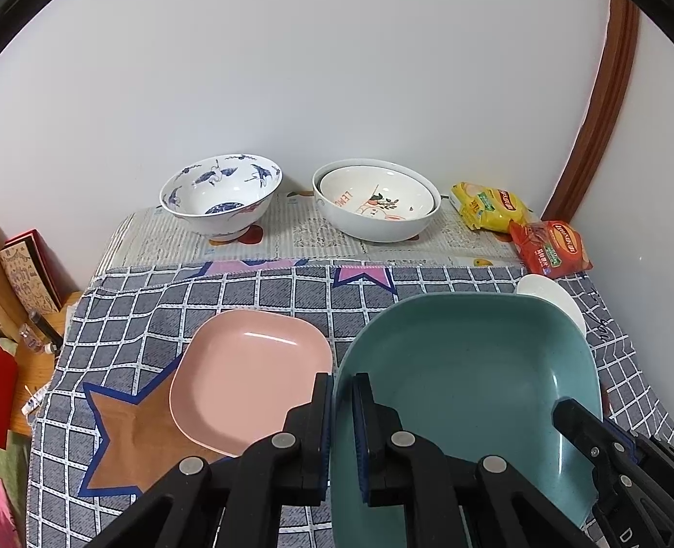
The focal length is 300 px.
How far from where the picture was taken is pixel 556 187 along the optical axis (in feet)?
1.967

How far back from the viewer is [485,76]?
1.338 feet

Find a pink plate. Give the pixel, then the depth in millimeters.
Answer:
[248, 372], 276 millimeters

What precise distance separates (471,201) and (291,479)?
53.3 cm

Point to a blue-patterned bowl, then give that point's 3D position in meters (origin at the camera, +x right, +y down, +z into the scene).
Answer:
(221, 192), at (-0.192, -0.139, 0.462)

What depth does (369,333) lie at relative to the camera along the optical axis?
11.9 centimetres

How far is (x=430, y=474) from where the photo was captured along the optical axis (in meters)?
0.058

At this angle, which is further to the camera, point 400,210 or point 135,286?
point 400,210

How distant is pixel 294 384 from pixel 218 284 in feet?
0.504

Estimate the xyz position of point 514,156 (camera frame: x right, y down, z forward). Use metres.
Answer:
(0.384, -0.270, 0.534)

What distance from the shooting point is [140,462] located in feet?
0.622

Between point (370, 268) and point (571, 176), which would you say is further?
point (571, 176)

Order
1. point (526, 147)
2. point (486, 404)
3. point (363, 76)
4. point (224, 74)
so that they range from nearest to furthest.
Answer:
point (486, 404), point (224, 74), point (363, 76), point (526, 147)

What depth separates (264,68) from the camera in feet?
1.211

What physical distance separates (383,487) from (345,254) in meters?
0.366

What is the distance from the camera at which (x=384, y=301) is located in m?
0.362

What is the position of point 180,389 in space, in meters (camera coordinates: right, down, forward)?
(-0.148, 0.104, 0.235)

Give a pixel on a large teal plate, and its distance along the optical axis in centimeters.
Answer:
(470,382), 13.3 centimeters

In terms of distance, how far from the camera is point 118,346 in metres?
0.268

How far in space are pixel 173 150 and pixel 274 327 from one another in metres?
0.370
